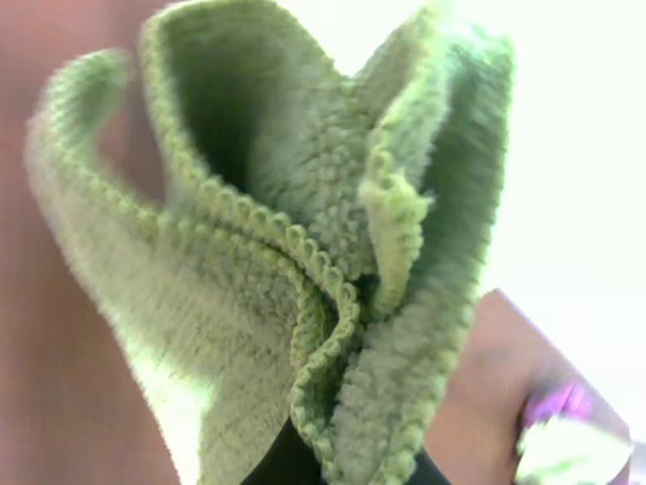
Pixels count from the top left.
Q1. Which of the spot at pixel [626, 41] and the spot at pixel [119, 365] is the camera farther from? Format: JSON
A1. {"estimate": "spot at pixel [626, 41]"}

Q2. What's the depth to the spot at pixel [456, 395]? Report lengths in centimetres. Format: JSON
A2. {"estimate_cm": 42.0}

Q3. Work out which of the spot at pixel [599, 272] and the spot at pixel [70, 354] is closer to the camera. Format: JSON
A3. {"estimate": "spot at pixel [70, 354]"}

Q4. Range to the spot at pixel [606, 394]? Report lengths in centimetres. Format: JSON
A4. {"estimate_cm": 82.0}

